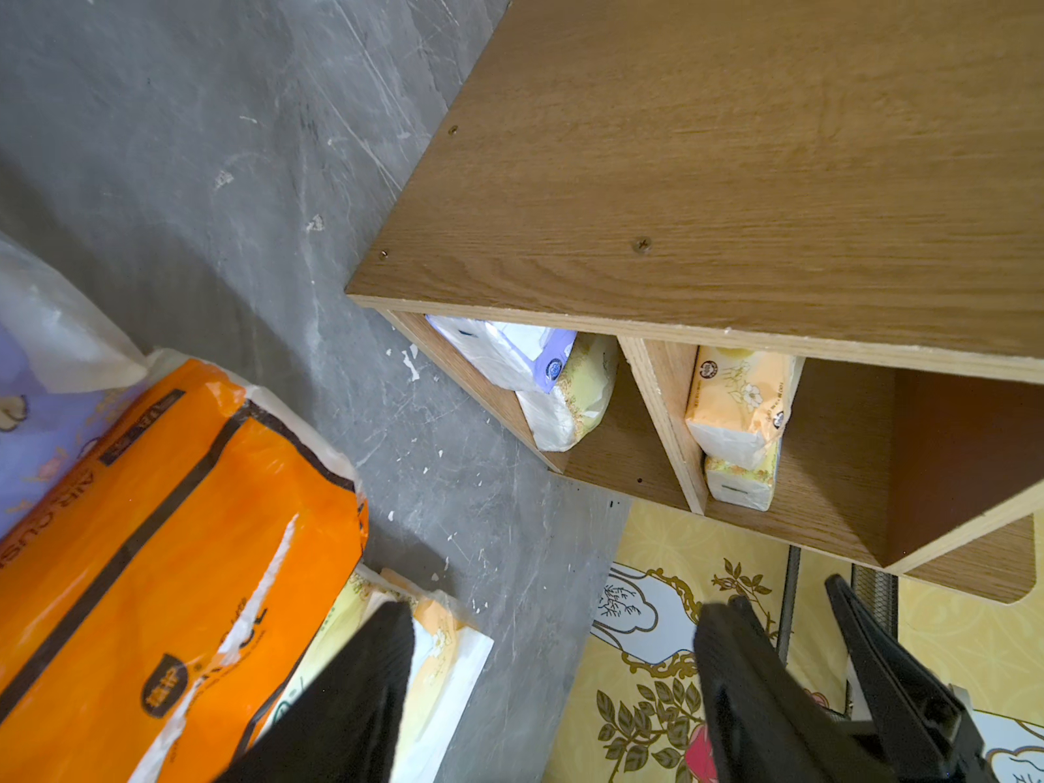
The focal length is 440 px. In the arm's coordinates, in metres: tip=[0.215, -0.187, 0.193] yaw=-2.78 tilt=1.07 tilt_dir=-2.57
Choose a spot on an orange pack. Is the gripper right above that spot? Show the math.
Orange pack: pixel (142, 554)
Going straight down, the gripper lands at: (259, 493)
Gap right in the picture ≈ -0.031 m
Gap up in the picture ≈ -0.003 m
Picture right, in the arm's axes = (cos(yaw), sin(yaw)) = (cos(-2.78), sin(-2.78)) = (-0.935, -0.354)
Picture up, in the arm's axes = (-sin(yaw), cos(yaw)) = (0.354, -0.935)
Move = gap right * picture right + gap up * picture up = -0.031 * (-0.935, -0.354) + (-0.003) * (0.354, -0.935) = (0.028, 0.014) m
Goal = tip + move = (0.215, -0.187) + (0.028, 0.014) = (0.243, -0.173) m
Length of the move = sqrt(0.028^2 + 0.014^2) = 0.031 m
Lined up (within 0.02 m)? 0.031 >= 0.02, so no
